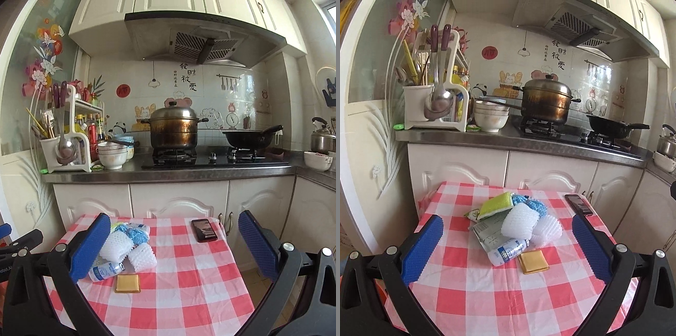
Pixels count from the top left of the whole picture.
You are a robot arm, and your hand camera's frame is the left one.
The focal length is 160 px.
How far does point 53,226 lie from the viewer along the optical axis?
67.6 cm

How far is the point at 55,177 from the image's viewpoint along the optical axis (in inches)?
23.25

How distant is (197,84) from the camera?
3.378 feet

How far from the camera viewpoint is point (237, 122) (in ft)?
3.59

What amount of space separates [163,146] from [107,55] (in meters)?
0.92

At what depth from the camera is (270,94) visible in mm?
1022

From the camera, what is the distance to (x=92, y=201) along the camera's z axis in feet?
2.10

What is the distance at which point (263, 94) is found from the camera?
1.04 m

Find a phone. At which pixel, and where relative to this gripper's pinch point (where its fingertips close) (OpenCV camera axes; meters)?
(203, 229), offset (0.122, 0.187, 0.400)

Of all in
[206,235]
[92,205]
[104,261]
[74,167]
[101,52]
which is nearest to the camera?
[104,261]

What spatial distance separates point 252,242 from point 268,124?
1.34 meters

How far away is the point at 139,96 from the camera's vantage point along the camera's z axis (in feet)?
3.42

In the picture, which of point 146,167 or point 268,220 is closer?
point 146,167

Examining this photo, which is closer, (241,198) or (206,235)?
(206,235)

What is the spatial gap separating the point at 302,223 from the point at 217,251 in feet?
1.83

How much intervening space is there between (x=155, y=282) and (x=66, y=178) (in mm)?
550

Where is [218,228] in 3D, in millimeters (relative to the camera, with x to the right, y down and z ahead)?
(186, 225, 537)

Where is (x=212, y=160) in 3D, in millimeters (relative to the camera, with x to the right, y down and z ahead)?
(202, -35, 697)
